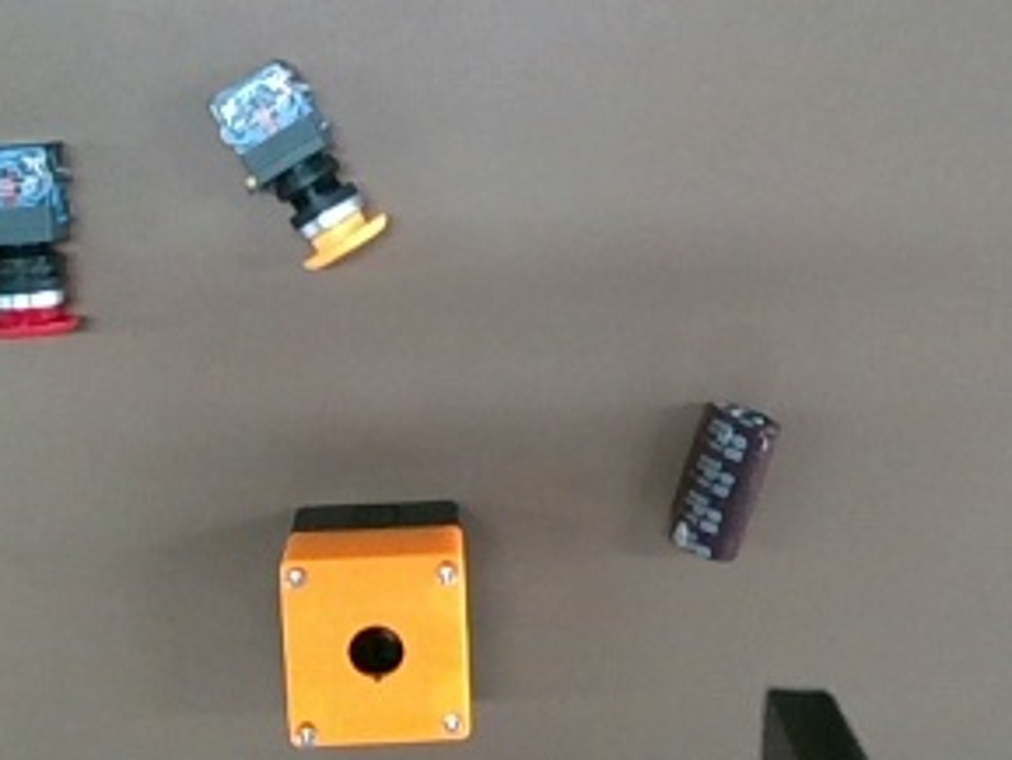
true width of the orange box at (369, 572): 7 cm
